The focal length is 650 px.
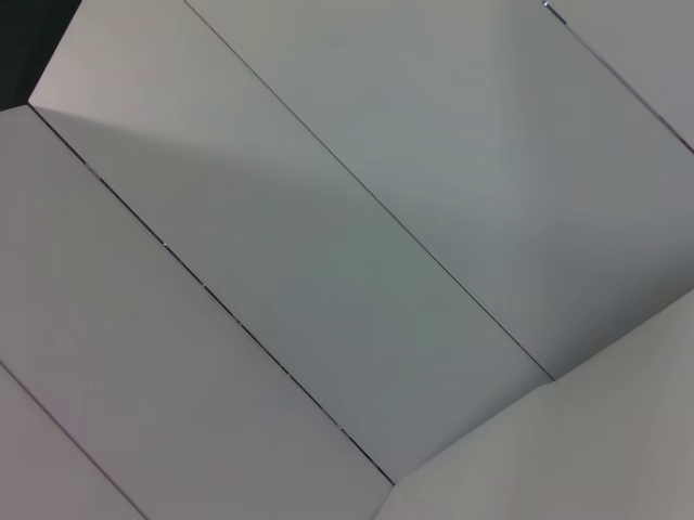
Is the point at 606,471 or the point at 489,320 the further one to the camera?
the point at 489,320

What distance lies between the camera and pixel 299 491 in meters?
1.177

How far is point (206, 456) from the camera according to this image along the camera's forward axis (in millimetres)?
1114

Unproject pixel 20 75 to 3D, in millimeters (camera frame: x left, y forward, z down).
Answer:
(1137, 2259, -638)

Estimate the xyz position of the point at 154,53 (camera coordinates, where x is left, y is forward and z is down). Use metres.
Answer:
(0.344, 1.144, -0.361)

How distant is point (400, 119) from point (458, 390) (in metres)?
0.481

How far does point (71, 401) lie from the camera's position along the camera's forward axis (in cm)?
104.2

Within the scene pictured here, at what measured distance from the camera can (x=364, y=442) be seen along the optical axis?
50.40 inches

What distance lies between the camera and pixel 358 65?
3.413 feet

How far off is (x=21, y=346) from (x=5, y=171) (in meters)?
0.341

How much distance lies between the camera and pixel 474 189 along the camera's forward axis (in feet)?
3.418

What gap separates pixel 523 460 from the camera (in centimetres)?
89.1

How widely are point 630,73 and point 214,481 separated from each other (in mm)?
897

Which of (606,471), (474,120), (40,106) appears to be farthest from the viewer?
(40,106)

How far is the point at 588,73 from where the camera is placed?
3.074ft

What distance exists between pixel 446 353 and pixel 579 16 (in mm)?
570

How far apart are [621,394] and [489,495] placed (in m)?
0.226

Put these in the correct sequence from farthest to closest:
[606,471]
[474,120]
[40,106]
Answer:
1. [40,106]
2. [474,120]
3. [606,471]

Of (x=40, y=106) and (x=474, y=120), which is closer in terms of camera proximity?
(x=474, y=120)

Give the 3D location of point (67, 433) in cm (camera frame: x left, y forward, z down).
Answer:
(43.8, 101.6, 26.3)

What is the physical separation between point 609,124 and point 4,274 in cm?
98.0

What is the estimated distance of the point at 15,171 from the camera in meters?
1.198

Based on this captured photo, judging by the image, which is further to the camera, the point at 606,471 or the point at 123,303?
the point at 123,303
